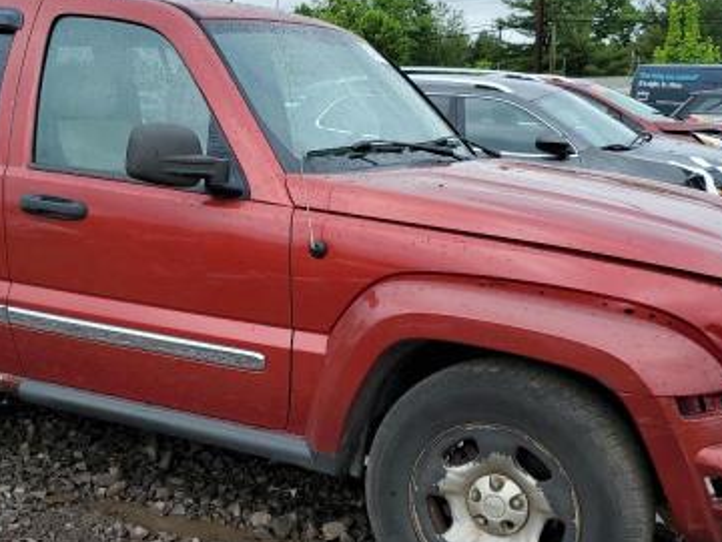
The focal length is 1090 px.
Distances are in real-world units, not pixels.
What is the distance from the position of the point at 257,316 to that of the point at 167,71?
97 centimetres

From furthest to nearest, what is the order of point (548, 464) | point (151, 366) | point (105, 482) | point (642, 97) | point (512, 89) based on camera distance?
point (642, 97), point (512, 89), point (105, 482), point (151, 366), point (548, 464)

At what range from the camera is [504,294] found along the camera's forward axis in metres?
3.16

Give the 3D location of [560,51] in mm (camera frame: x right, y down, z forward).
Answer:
(14099, -15529, 78710)

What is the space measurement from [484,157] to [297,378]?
4.57ft

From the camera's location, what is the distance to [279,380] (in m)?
3.55

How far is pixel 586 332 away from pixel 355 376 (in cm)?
74

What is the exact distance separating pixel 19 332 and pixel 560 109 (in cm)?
666

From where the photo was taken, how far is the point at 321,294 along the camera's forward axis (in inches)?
135

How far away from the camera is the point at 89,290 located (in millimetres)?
3880

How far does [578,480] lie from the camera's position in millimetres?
3089

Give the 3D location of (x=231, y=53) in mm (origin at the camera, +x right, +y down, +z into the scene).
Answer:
(-457, -765, 3845)

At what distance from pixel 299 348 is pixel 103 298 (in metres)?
0.83

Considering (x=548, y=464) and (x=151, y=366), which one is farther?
(x=151, y=366)

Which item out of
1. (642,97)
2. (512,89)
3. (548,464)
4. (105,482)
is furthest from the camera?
(642,97)

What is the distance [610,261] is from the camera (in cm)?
307

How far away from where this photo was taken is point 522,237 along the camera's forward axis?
125 inches

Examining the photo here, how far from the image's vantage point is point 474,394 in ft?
10.5

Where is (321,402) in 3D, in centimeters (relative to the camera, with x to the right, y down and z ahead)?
(-13, 42, 347)

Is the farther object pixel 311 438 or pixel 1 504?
pixel 1 504

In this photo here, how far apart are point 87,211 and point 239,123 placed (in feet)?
2.14

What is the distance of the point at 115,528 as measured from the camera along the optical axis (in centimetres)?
404

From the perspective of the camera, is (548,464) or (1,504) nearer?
(548,464)
